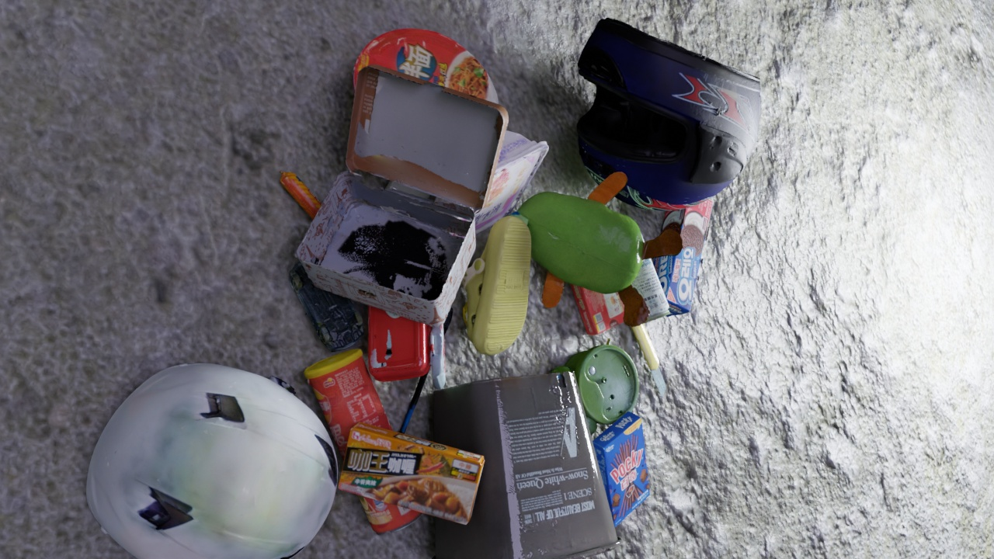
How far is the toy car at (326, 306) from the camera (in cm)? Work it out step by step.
Opposite edges: (297, 261), (344, 349)
Actual size parallel to the image plane: about 12.2 cm
Size in the image = sqrt((344 - 297)^2 + (349 - 261)^2) = 100 px
Focal length: about 710 px
Depth = focal length * actual size / size in the image = 710 * 12.2 / 100 = 86.6 cm
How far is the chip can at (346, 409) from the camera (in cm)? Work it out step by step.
Opposite edges: (330, 356), (397, 529)
Actual size parallel to the image plane: about 22.3 cm
Size in the image = sqrt((397 - 330)^2 + (529 - 356)^2) = 186 px
Depth = focal length * actual size / size in the image = 710 * 22.3 / 186 = 85.1 cm
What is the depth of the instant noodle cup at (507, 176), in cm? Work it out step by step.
Opposite edges: (518, 133), (479, 232)
Actual size parallel to the image plane: about 14.2 cm
Size in the image = sqrt((518 - 479)^2 + (232 - 133)^2) = 106 px
Depth = focal length * actual size / size in the image = 710 * 14.2 / 106 = 95.1 cm
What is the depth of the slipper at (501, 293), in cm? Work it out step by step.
Opposite edges: (501, 218), (492, 355)
Actual size parallel to the image plane: about 18.8 cm
Size in the image = sqrt((501 - 492)^2 + (355 - 218)^2) = 137 px
Depth = focal length * actual size / size in the image = 710 * 18.8 / 137 = 97.4 cm
